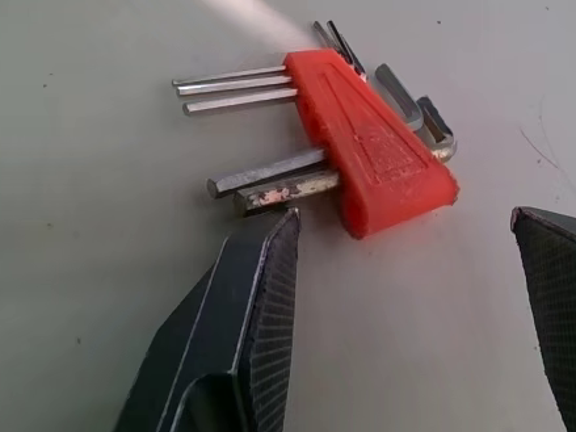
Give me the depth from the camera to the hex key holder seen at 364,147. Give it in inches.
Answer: I'd say 4.6in.
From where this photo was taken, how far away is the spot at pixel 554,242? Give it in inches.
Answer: It's 3.2in away.
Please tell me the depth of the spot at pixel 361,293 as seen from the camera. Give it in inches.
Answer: Looks like 4.4in.
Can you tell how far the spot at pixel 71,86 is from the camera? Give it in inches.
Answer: It's 4.6in away.
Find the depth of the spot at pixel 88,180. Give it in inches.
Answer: That's 4.2in.
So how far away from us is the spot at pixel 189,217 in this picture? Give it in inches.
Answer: 4.4in or so.
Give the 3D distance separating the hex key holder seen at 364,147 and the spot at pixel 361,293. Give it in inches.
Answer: Best guess: 1.3in.
